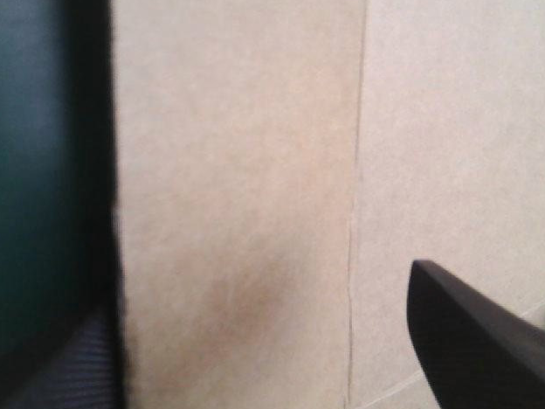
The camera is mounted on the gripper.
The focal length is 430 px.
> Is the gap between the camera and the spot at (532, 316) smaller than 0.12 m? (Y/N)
N.
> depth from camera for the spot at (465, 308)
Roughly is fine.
Approximately 0.09 m.
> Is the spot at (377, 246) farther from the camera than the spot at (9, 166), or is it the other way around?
The spot at (377, 246).
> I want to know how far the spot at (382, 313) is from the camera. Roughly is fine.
Approximately 0.20 m.
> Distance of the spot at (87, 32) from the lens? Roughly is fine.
Approximately 0.11 m.
